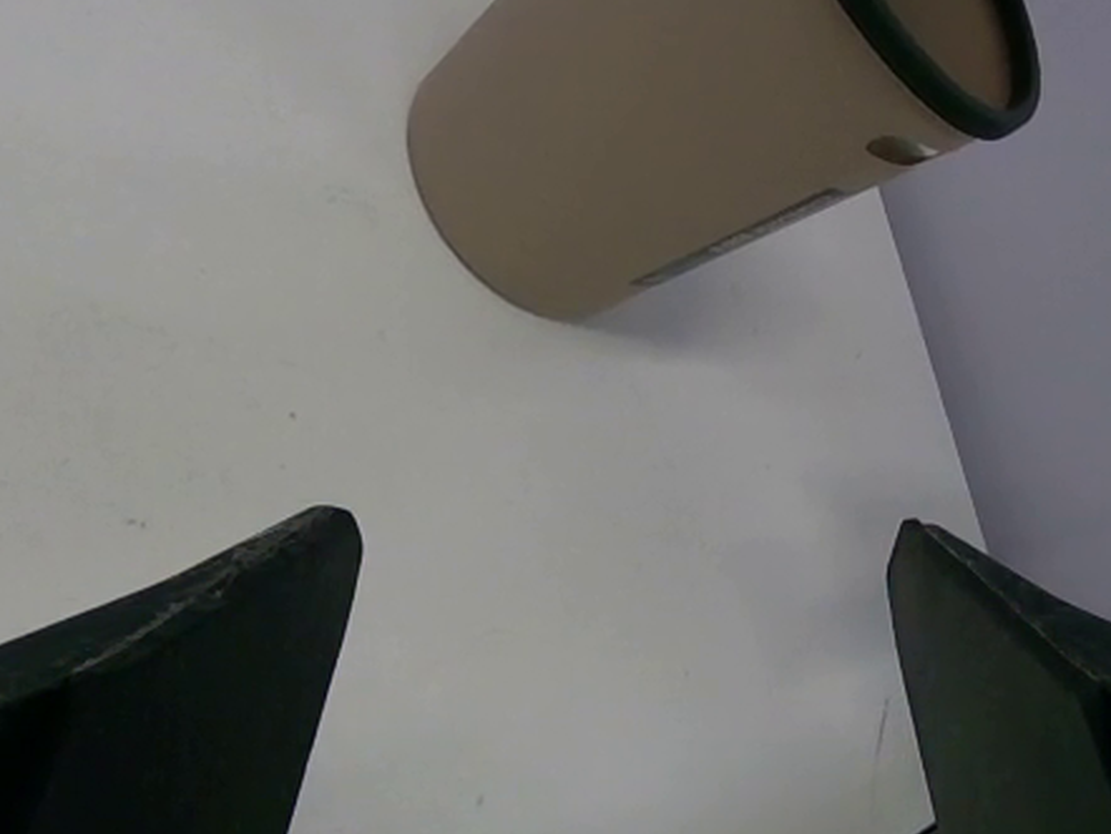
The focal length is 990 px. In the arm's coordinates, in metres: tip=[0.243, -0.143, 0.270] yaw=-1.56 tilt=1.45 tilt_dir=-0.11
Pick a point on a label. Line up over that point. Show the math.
Label: at (818, 202)
Where the gripper would land: (53, 756)
Error right in the image ~ 0.187 m
Error up in the image ~ 0.240 m
Image right, in the arm's axes = (cos(yaw), sin(yaw)) = (cos(-1.56), sin(-1.56)) = (0.011, -1.000)
Image up, in the arm's axes = (-sin(yaw), cos(yaw)) = (1.000, 0.011)
Move = error right * image right + error up * image up = 0.187 * (0.011, -1.000) + 0.240 * (1.000, 0.011) = (0.242, -0.184) m
Target = tip + move = (0.243, -0.143) + (0.242, -0.184) = (0.485, -0.327) m
Distance to move = sqrt(0.242**2 + (-0.184)**2) = 0.304 m
Already lined up (within 0.02 m)? 0.304 >= 0.02, so no
